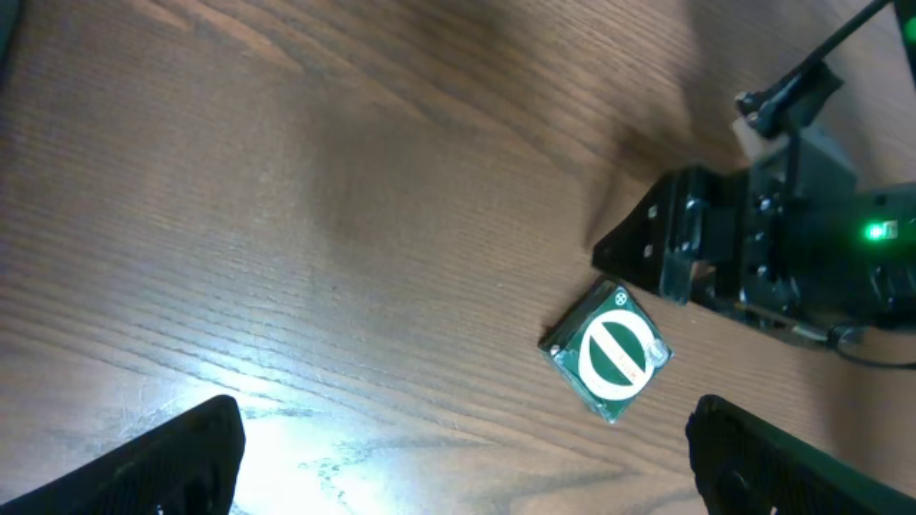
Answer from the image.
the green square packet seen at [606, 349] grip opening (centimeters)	6.7
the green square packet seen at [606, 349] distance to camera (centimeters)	28.9
